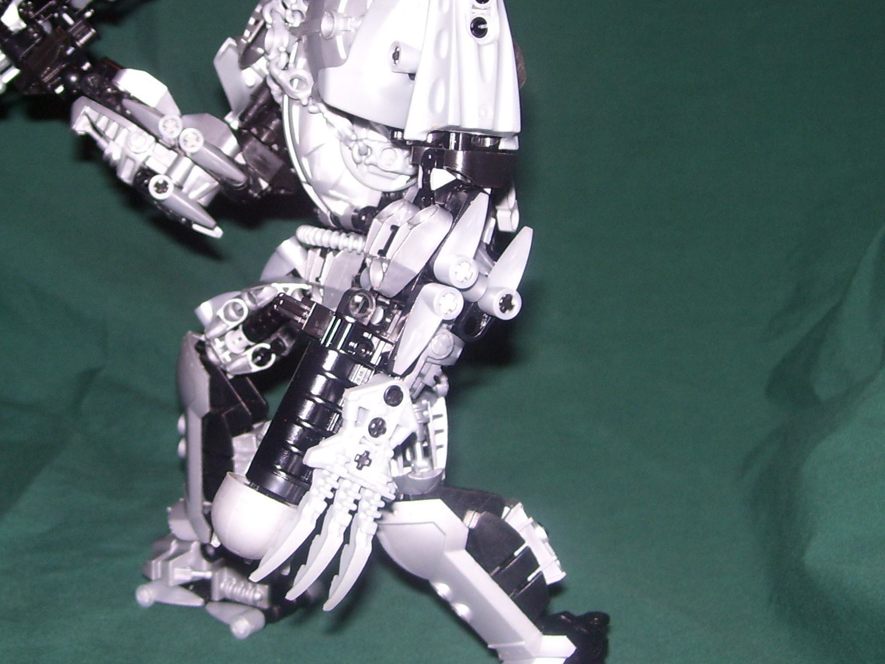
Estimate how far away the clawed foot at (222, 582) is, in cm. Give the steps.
Edges: (145, 565), (270, 608)
Physical span ≈ 4.4 cm
Apparent span = √((270 − 145)² + (608 − 565)²) = 132 px
Focal length ≈ 1400 px
Depth = focal length × physical span ÷ apparent span = 1400 × 4.4 ÷ 132 = 46.7 cm
